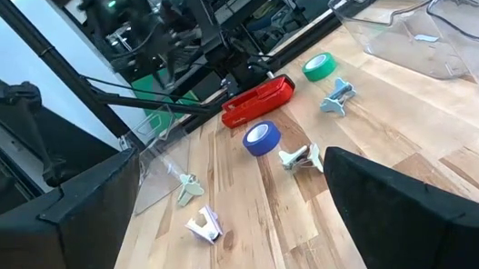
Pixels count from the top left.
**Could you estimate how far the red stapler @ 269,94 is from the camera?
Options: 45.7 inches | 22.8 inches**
22.8 inches

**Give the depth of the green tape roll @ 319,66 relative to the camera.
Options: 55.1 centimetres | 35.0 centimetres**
55.1 centimetres

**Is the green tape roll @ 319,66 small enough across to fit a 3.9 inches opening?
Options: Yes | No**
Yes

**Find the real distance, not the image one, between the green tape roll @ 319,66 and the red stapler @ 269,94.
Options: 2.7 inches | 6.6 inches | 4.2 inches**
4.2 inches

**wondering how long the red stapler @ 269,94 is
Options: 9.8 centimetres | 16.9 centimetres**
16.9 centimetres

